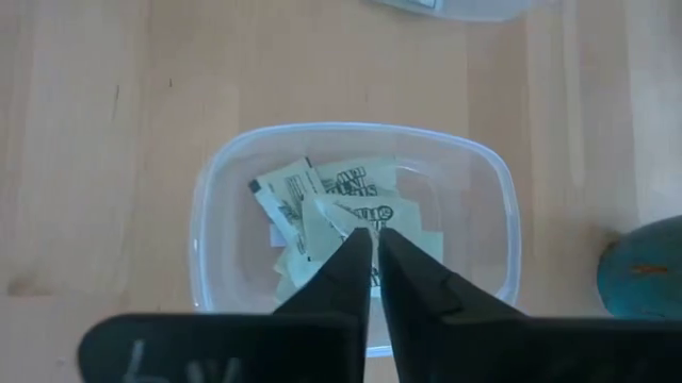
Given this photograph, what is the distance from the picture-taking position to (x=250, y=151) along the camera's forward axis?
18.4 cm

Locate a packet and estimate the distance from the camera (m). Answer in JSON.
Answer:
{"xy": [339, 217], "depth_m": 0.165}

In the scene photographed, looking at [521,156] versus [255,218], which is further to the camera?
[521,156]

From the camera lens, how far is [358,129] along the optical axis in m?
0.201

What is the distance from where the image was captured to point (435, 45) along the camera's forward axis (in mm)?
219

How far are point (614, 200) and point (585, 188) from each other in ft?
0.088

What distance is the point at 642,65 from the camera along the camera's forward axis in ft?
0.868

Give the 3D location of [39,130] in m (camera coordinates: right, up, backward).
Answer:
(-0.141, 0.028, -0.160)

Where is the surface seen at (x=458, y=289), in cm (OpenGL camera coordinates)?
(2.2, -1.9, -6.6)

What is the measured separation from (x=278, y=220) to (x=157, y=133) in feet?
0.249

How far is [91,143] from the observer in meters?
0.165

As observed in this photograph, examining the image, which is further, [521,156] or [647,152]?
[647,152]

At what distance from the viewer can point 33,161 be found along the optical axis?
0.159 metres

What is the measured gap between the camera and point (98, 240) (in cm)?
16.3

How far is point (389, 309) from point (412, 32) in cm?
18.4

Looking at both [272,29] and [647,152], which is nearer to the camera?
[272,29]

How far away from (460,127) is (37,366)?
24.9 cm

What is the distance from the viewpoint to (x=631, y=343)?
3.5 cm
